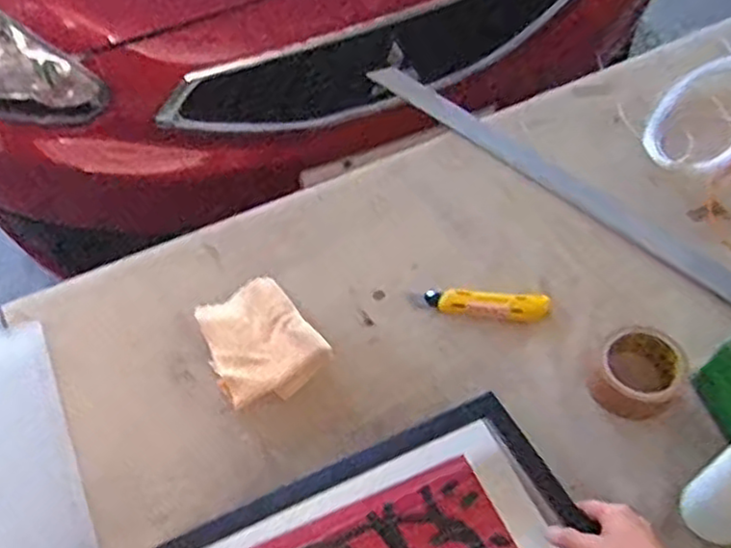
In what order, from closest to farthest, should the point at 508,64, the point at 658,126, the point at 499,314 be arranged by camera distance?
1. the point at 499,314
2. the point at 658,126
3. the point at 508,64

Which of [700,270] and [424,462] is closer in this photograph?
[424,462]

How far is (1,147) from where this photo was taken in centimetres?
127.1

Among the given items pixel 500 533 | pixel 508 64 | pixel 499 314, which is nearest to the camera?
pixel 500 533

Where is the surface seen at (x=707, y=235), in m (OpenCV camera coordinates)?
(0.436, -0.045, 0.952)

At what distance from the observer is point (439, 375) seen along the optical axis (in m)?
0.84

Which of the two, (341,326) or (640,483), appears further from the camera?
(341,326)

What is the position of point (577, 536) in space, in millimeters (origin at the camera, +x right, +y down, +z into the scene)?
(192, 240, 632)

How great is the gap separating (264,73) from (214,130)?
5.20 inches

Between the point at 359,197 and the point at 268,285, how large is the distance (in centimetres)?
20.1

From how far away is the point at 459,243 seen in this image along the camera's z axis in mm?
943

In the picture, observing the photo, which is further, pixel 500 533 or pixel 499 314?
pixel 499 314

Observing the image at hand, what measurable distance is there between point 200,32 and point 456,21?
536mm

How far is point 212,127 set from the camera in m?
1.27

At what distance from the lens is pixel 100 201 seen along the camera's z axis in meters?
1.35

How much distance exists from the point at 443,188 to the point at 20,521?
0.68 meters

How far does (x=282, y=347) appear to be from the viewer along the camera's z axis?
32.89 inches

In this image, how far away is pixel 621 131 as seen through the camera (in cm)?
105.4

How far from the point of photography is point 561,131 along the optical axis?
1064mm

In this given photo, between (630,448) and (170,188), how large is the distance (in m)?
0.96

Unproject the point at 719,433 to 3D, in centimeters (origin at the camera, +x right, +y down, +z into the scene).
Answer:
(38.0, 17.5, 77.5)

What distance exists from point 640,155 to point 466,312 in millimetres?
361

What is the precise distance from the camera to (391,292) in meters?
0.91
